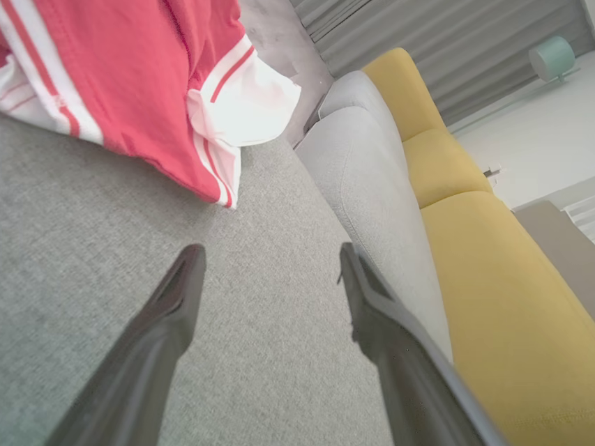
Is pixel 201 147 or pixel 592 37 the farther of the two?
pixel 592 37

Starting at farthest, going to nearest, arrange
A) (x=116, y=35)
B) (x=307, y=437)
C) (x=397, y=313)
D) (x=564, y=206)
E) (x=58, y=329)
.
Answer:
(x=564, y=206)
(x=307, y=437)
(x=116, y=35)
(x=58, y=329)
(x=397, y=313)

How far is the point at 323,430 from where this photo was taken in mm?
203

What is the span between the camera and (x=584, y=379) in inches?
28.71

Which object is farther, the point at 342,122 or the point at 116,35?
the point at 342,122

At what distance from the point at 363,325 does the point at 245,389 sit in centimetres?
10.8

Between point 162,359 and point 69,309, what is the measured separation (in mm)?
69

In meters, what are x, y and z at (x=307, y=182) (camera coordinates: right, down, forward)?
(0.011, -0.044, 0.381)

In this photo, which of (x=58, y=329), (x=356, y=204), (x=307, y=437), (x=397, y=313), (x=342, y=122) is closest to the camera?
(x=397, y=313)

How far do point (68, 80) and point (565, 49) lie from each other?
3.558m

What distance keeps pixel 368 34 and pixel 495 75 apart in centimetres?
122.9

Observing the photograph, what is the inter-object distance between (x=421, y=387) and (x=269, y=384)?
0.135 meters

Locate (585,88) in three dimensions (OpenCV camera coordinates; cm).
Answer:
(214.0, -100.5, 262.1)

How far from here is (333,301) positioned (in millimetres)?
286

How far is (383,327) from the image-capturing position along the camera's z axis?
0.077m

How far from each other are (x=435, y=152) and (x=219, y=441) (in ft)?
7.467

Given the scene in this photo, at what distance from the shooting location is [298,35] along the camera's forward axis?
2836mm

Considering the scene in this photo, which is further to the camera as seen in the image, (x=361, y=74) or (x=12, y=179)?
(x=361, y=74)

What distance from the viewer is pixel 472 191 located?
166.5 cm

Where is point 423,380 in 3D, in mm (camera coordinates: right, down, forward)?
(24, 30, 66)

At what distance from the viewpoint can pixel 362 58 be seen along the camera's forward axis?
3366mm

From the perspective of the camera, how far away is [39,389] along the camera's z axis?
0.099 meters

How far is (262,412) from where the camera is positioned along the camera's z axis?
17.0cm
